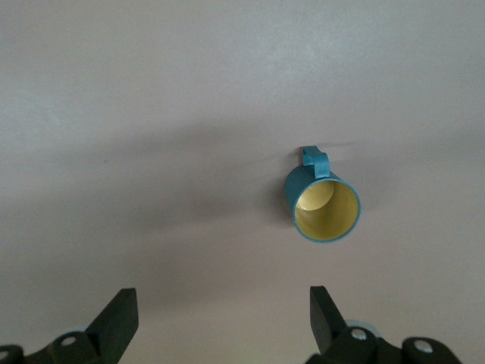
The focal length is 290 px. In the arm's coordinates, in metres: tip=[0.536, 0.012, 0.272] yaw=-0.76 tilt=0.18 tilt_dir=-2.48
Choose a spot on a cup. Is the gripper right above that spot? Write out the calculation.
Cup: pixel (323, 203)
Where the gripper would land: (239, 169)
Error right in the image ≈ 0.123 m
Error up in the image ≈ -0.053 m
Image right, in the arm's axes = (cos(yaw), sin(yaw)) = (cos(-0.76), sin(-0.76)) = (0.725, -0.689)
Image up, in the arm's axes = (-sin(yaw), cos(yaw)) = (0.689, 0.725)
Move = error right × image right + error up × image up = 0.123 × (0.725, -0.689) + (-0.053) × (0.689, 0.725) = (0.053, -0.123) m
New position = tip + move = (0.536, 0.012) + (0.053, -0.123) = (0.589, -0.111) m
Length of the move = √(0.053² + (-0.123)²) = 0.134 m
Lined up (within 0.02 m)? 0.134 ≥ 0.02, so no
